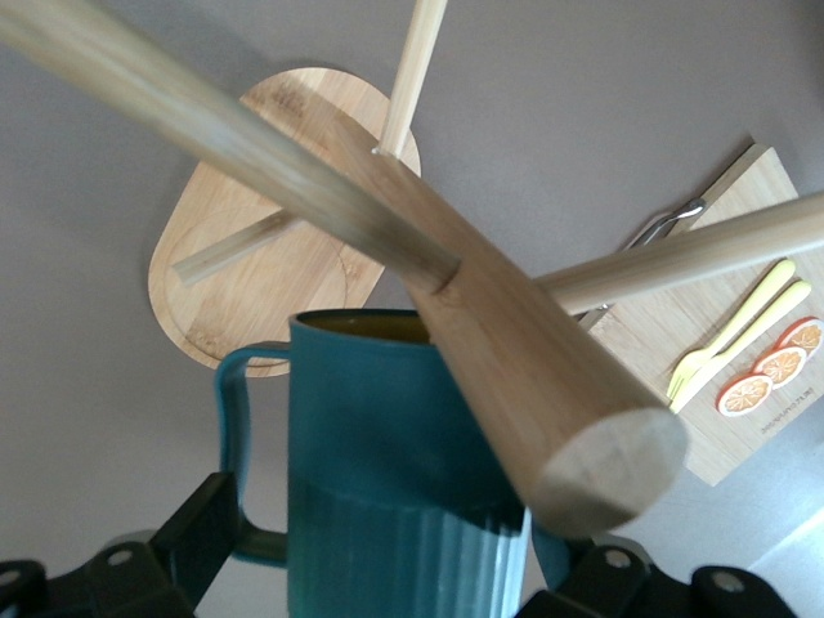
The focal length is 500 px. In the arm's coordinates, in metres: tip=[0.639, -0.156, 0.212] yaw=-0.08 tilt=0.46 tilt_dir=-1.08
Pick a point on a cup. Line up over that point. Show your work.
Cup: pixel (407, 518)
Going straight down, the gripper lands at: (320, 273)
Error right in the picture ~ -0.001 m
Error up in the picture ~ 0.034 m (as if seen from straight overhead; perspective puts the point's pixel below the landing spot)
Picture right, in the arm's axes = (cos(yaw), sin(yaw)) = (cos(-0.08), sin(-0.08)) = (0.997, -0.080)
Picture up, in the arm's axes = (-sin(yaw), cos(yaw)) = (0.080, 0.997)
Move = error right * picture right + error up * picture up = -0.001 * (0.997, -0.080) + 0.034 * (0.080, 0.997) = (0.002, 0.034) m
Target = tip + move = (0.639, -0.156) + (0.002, 0.034) = (0.641, -0.122) m
Distance to move = sqrt(0.002**2 + 0.034**2) = 0.034 m
Lined up before the move (within 0.02 m)? 0.034 >= 0.02, so no
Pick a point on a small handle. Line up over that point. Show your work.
Small handle: pixel (259, 546)
Going straight down, the gripper lands at: (320, 273)
Error right in the picture ~ -0.042 m
Error up in the picture ~ -0.012 m
Picture right, in the arm's axes = (cos(yaw), sin(yaw)) = (cos(-0.08), sin(-0.08)) = (0.997, -0.080)
Picture up, in the arm's axes = (-sin(yaw), cos(yaw)) = (0.080, 0.997)
Move = error right * picture right + error up * picture up = -0.042 * (0.997, -0.080) + (-0.012) * (0.080, 0.997) = (-0.043, -0.009) m
Target = tip + move = (0.639, -0.156) + (-0.043, -0.009) = (0.596, -0.165) m
Distance to move = sqrt((-0.043)**2 + (-0.009)**2) = 0.044 m
Lined up before the move (within 0.02 m)? 0.044 >= 0.02, so no
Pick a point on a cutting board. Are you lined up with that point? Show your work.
Cutting board: pixel (650, 328)
Going straight down, the gripper lands at: (320, 273)
Error right in the picture ~ 0.279 m
Error up in the picture ~ -0.085 m
Picture right, in the arm's axes = (cos(yaw), sin(yaw)) = (cos(-0.08), sin(-0.08)) = (0.997, -0.080)
Picture up, in the arm's axes = (-sin(yaw), cos(yaw)) = (0.080, 0.997)
Move = error right * picture right + error up * picture up = 0.279 * (0.997, -0.080) + (-0.085) * (0.080, 0.997) = (0.271, -0.107) m
Target = tip + move = (0.639, -0.156) + (0.271, -0.107) = (0.910, -0.263) m
Distance to move = sqrt(0.271**2 + (-0.107)**2) = 0.291 m
Lined up (within 0.02 m)? 0.291 >= 0.02, so no
